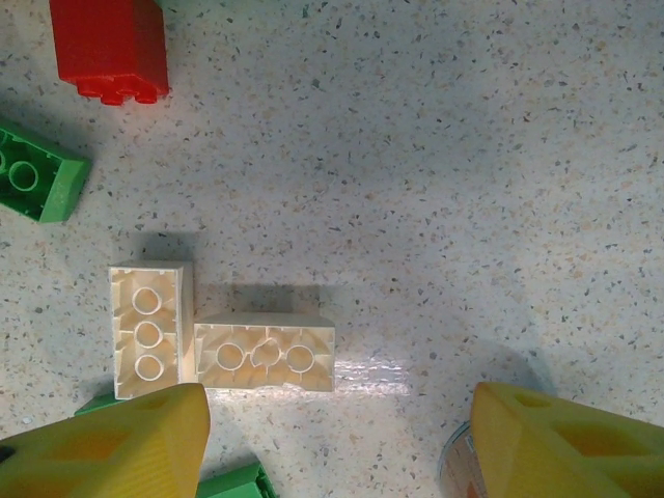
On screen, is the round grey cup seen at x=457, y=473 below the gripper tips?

yes

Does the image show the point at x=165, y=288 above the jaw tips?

yes

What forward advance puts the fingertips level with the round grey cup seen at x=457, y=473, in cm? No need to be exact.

roughly 6 cm

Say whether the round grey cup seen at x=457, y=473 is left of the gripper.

no

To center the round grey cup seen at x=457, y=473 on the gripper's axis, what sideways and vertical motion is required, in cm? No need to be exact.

right by 6 cm / down by 11 cm

